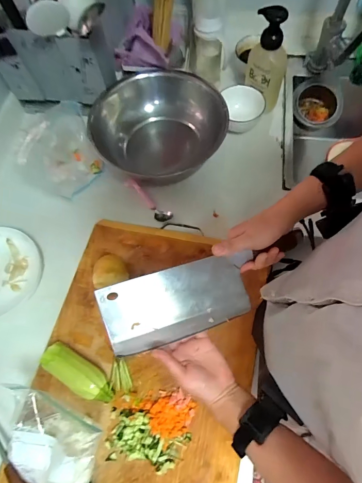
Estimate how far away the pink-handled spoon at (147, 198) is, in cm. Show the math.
Edge pixels: (127, 181), (170, 219)
Physical span parallel to the image plane ≈ 12.5 cm
Apparent span = sqrt((170 - 127)^2 + (219 - 181)^2) = 57 px
Focal length ≈ 290 px
Distance from the camera = focal length * physical span / apparent span = 290 * 12.5 / 57 = 63.6 cm
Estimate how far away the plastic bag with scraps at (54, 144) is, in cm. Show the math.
Edge pixels: (38, 113), (71, 198)
Physical span parallel to the image plane ≈ 18.8 cm
Apparent span = sqrt((71 - 38)^2 + (198 - 113)^2) = 91 px
Distance from the camera = focal length * physical span / apparent span = 290 * 18.8 / 91 = 59.9 cm
